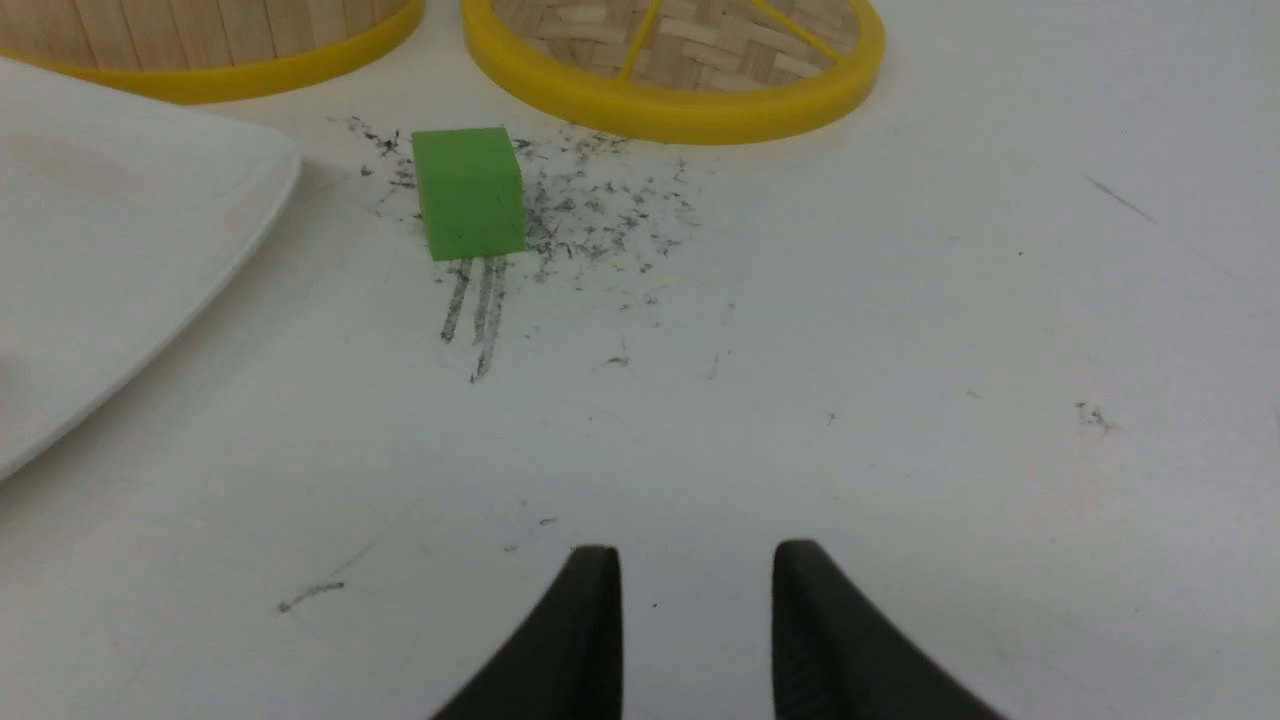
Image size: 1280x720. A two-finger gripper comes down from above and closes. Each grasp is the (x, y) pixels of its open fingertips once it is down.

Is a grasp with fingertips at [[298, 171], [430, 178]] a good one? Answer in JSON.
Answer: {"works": false, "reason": "finger_hits_object"}

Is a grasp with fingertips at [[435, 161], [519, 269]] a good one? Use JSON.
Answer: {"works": true}

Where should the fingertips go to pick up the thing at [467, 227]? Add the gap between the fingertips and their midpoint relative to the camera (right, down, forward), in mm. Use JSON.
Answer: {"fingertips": [[391, 218], [545, 207]], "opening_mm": 58, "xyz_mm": [-72, -62, 346]}

